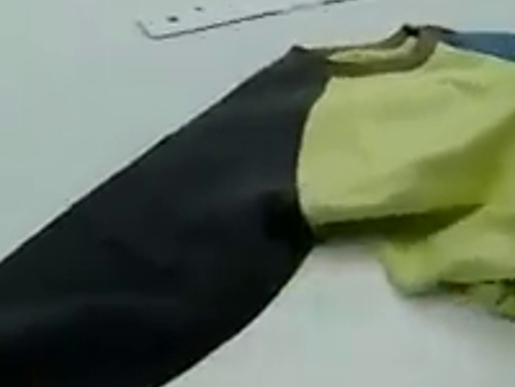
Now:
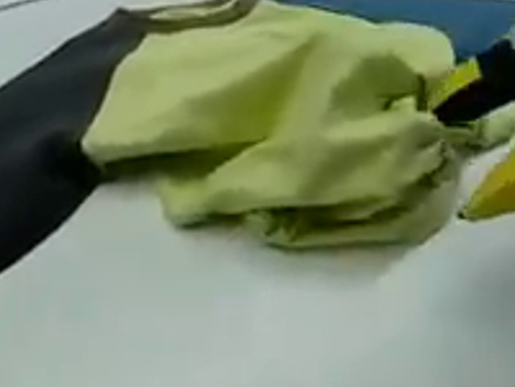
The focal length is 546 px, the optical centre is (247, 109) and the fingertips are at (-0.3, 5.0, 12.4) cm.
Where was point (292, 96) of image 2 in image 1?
[510, 158]
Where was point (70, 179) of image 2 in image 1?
[283, 240]
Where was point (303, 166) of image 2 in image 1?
out of view
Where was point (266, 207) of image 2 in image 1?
[503, 278]
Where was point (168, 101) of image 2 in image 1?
[390, 161]
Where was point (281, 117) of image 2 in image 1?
[500, 179]
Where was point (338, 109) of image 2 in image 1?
out of view
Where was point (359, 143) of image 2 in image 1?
out of view
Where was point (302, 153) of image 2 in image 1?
out of view
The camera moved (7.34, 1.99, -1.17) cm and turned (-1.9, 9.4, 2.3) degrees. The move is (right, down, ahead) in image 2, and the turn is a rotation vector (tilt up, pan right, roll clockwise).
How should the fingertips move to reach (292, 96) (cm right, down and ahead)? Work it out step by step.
Same point in image 1: (510, 158)
Lens distortion: too large to triangulate
Depth ≈ 29.5 cm
Right of the camera = (x - centre x) × depth / focal length = (292 - 247) × 29.5 / 546 = 2.4 cm
Down from the camera = (y - centre y) × depth / focal length = (96 - 109) × 29.5 / 546 = -0.7 cm
From the fingertips = (right, down, depth) - fingertips = (2.4, -0.7, 29.5) - (-0.3, 5.0, 12.4) = (2.7, -5.7, 17.1) cm
If I closed now, would that point be between the fingertips? no
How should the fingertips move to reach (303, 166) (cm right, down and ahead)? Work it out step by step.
Same point in image 1: out of view, so can't triangulate
Depth ≈ 25.6 cm
Right of the camera = (x - centre x) × depth / focal length = (303 - 247) × 25.6 / 546 = 2.6 cm
Down from the camera = (y - centre y) × depth / focal length = (166 - 109) × 25.6 / 546 = 2.7 cm
From the fingertips = (right, down, depth) - fingertips = (2.6, 2.7, 25.6) - (-0.3, 5.0, 12.4) = (2.9, -2.3, 13.2) cm
If I closed now, would that point be between the fingertips? no
